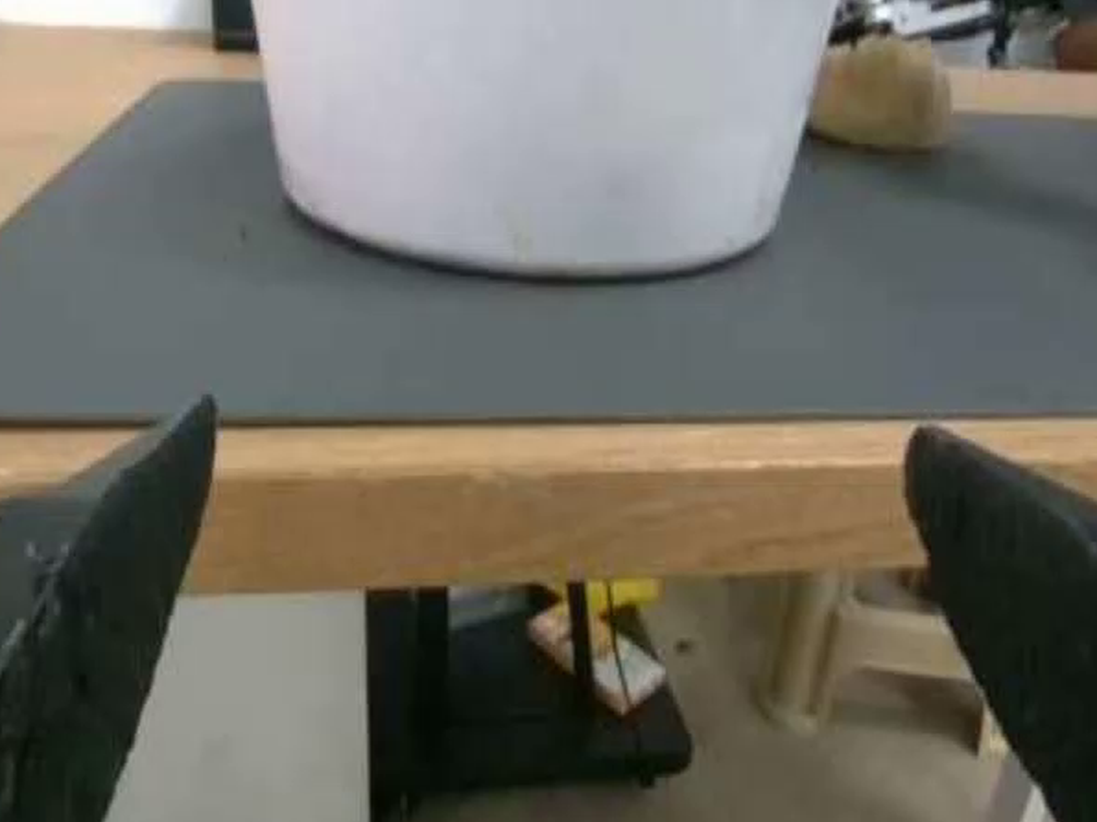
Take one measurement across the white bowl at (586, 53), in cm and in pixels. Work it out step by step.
Physical span ≈ 18.7 cm
Endpoints: (258, 30), (815, 70)
Apparent span = √((815 − 258)² + (70 − 30)²) = 558 px
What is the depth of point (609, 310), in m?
0.285
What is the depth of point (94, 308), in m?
0.263
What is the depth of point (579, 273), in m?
0.297
